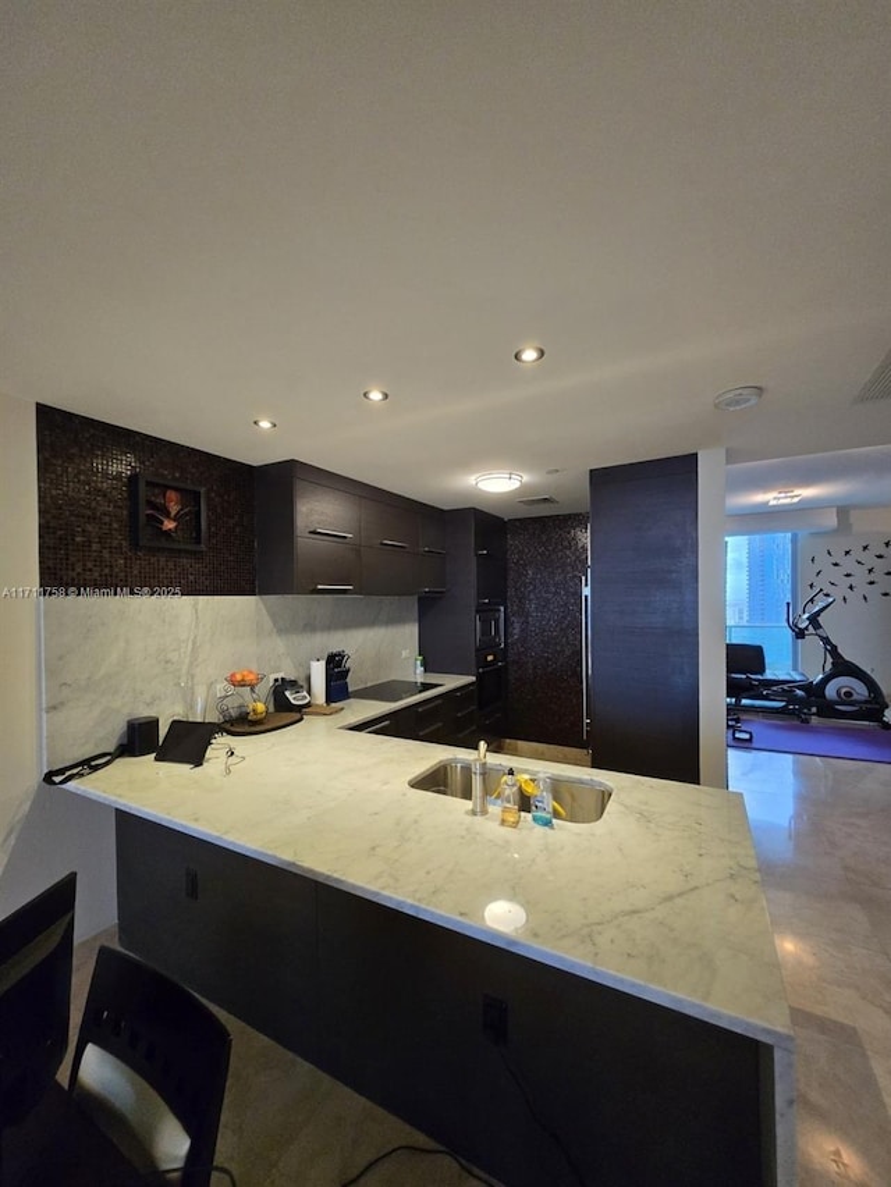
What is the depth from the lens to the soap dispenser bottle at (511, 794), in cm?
145.8
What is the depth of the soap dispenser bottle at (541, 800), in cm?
148.1
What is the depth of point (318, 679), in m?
3.047
